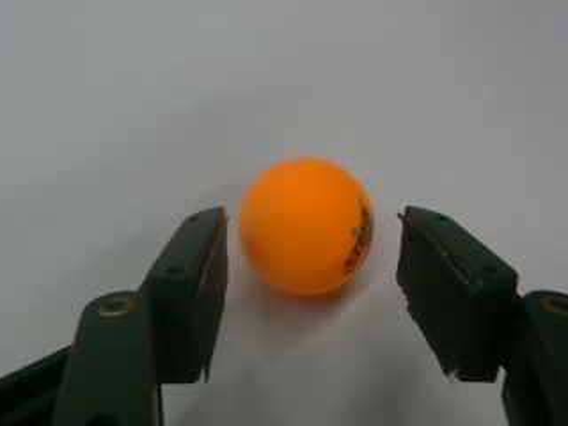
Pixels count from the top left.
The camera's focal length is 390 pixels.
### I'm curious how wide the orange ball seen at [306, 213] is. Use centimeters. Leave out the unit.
3.4

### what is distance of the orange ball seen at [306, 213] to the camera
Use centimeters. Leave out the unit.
10.7

